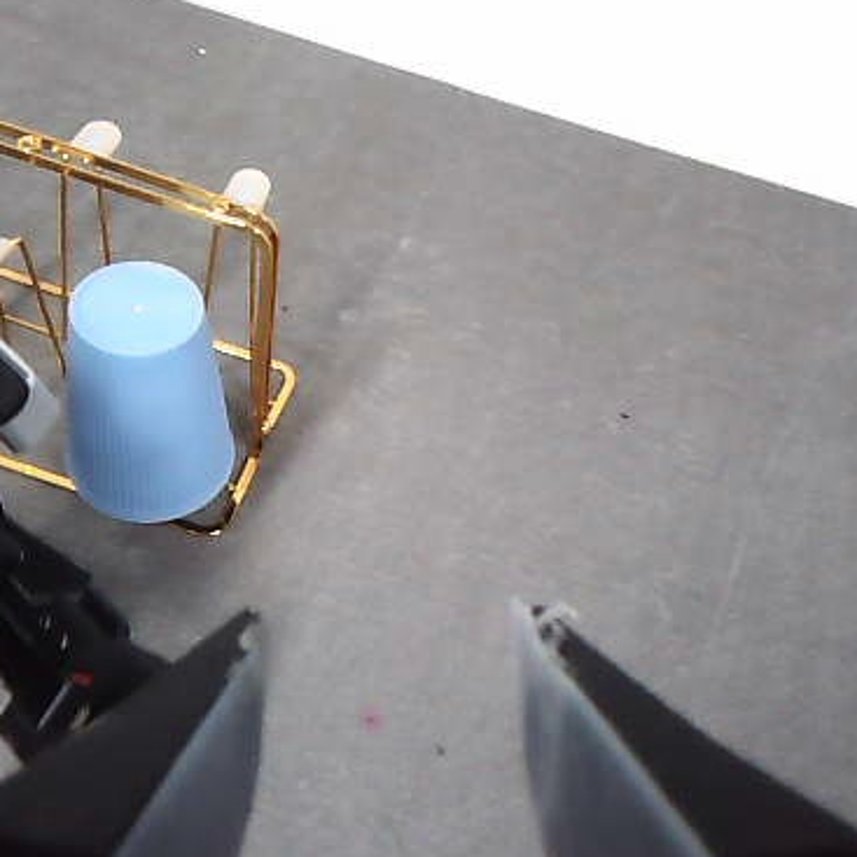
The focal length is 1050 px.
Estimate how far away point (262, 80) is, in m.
0.788
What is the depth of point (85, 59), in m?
0.763
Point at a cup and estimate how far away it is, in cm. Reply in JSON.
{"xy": [150, 451], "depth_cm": 46.9}
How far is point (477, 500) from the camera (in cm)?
59.5
